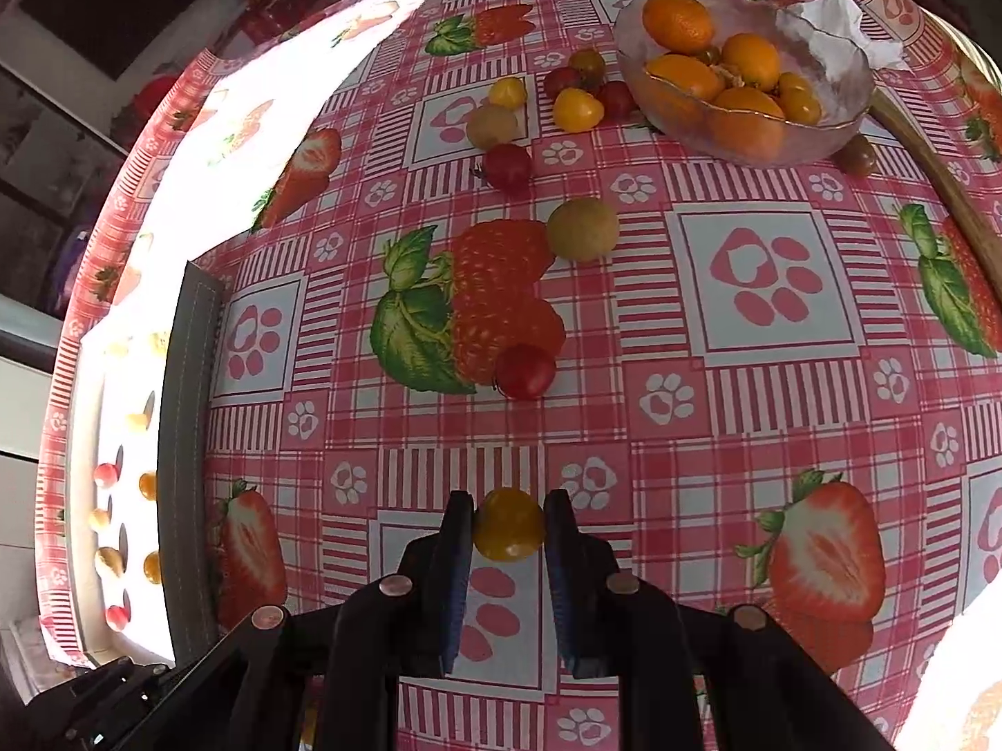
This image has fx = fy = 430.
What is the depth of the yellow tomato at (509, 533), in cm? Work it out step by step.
Actual size ≈ 2.1 cm
Edges: (509, 487), (509, 561)
Apparent size = 561 − 487 = 74 px
Distance = focal length × actual size ÷ apparent size = 430 × 2.1 ÷ 74 = 12.2 cm
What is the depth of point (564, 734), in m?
0.122
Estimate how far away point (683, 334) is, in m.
0.145
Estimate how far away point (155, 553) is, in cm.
18.1
